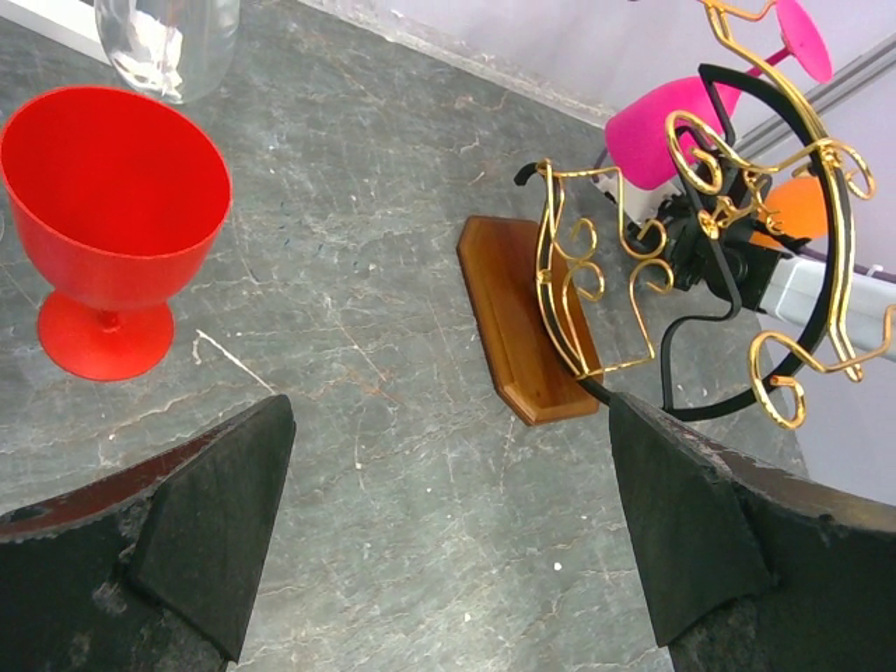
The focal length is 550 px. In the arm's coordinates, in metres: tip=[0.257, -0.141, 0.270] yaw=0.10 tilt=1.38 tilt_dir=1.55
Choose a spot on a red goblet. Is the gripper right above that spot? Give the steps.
Red goblet: at (119, 185)
Spot straight below the gripper: (239, 521)
Offset right in the image: about -0.106 m
Offset up in the image: about 0.143 m
Image right, in the arm's axes = (cos(yaw), sin(yaw)) = (cos(0.10), sin(0.10)) = (0.995, 0.100)
Image up, in the arm's axes = (-sin(yaw), cos(yaw)) = (-0.100, 0.995)
Move = offset right * image right + offset up * image up = -0.106 * (0.995, 0.100) + 0.143 * (-0.100, 0.995) = (-0.120, 0.132) m
Target = tip + move = (0.257, -0.141) + (-0.120, 0.132) = (0.137, -0.009) m
Length of the move = sqrt((-0.120)^2 + 0.132^2) = 0.178 m
Lined up (within 0.02 m)? 0.178 >= 0.02, so no
